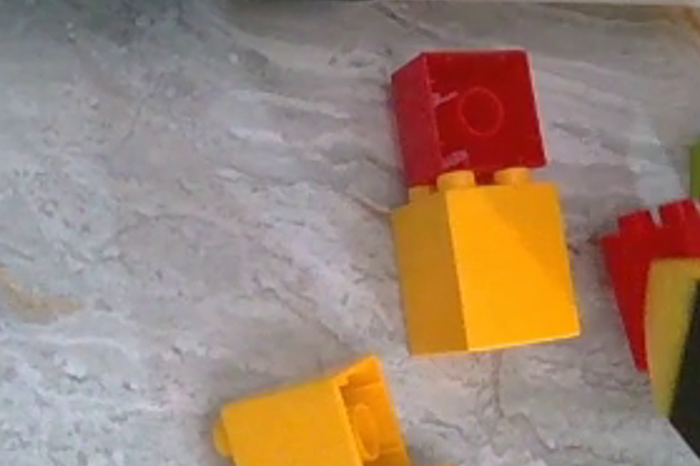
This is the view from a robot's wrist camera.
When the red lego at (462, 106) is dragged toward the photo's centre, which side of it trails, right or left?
right
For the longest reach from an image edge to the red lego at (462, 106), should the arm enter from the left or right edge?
left
